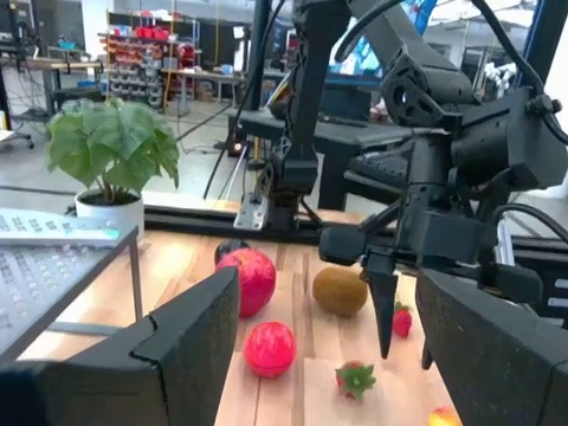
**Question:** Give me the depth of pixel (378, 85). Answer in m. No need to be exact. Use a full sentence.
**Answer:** The distance from the camera to pixel (378, 85) is 1.17 m.

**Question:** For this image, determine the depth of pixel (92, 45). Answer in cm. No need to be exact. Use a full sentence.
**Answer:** Looking through the camera, pixel (92, 45) is about 454 cm away.

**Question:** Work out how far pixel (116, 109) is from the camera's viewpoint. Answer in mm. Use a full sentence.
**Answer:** The range from the camera to pixel (116, 109) is 518 mm.

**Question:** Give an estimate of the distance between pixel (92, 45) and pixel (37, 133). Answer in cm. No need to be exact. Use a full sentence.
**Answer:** The actual distance between pixel (92, 45) and pixel (37, 133) is close to 124 cm.

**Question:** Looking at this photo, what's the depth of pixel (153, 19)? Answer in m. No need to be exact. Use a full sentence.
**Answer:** Pixel (153, 19) sits 4.61 m from the camera.

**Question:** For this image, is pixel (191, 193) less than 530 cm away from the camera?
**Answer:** yes

